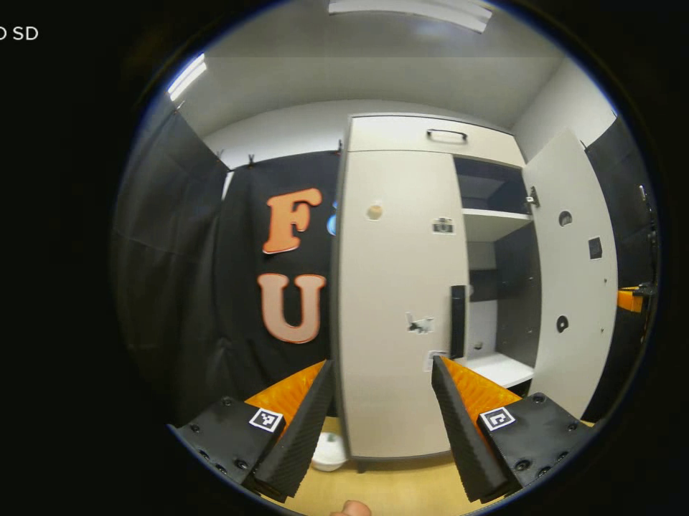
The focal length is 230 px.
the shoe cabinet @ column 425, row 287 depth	39.9 centimetres
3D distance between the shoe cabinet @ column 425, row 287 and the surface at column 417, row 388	22.5 centimetres
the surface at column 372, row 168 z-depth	49.4 centimetres
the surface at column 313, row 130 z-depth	186.6 centimetres
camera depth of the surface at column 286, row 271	95.3 centimetres
